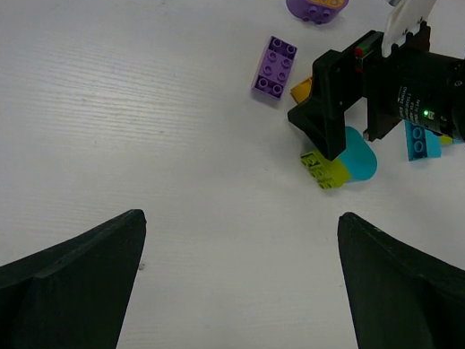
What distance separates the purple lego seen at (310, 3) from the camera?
36.8 centimeters
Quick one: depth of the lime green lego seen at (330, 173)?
35.4 centimeters
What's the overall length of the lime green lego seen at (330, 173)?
4.6 centimeters
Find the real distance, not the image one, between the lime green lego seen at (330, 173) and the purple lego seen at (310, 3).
18.2 centimeters
